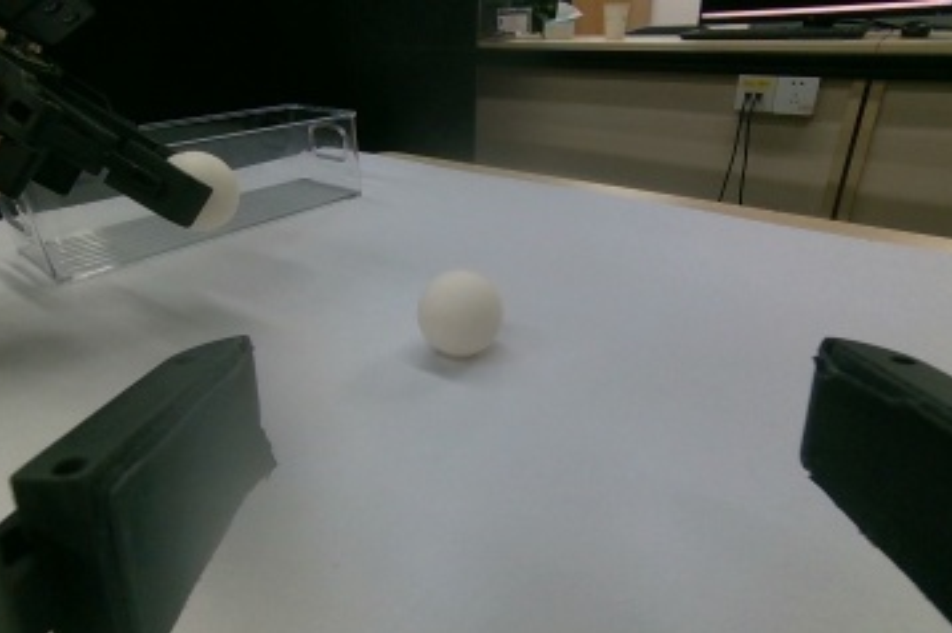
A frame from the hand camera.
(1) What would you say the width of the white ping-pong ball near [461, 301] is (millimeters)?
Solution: I'd put it at 37 millimeters.
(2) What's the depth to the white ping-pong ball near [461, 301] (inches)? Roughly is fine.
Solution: 10 inches, roughly.
